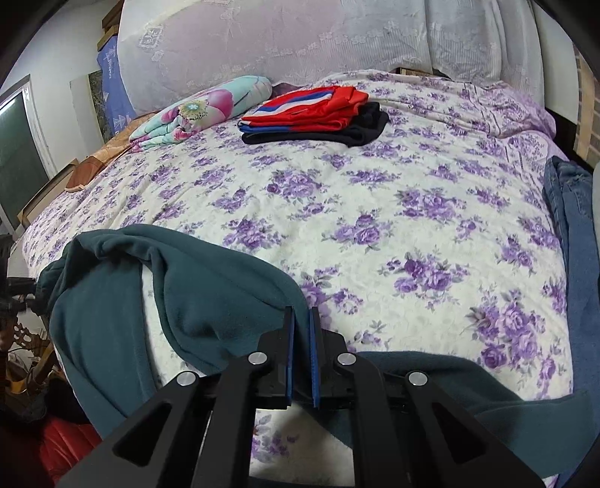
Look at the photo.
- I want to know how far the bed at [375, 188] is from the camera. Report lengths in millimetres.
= 245
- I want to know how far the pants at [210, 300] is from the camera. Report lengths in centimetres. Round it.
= 13
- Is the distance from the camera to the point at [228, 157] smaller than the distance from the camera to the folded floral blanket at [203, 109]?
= yes
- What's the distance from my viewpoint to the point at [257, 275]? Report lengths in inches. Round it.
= 6
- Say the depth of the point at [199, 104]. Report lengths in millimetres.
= 503
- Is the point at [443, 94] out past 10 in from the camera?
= yes
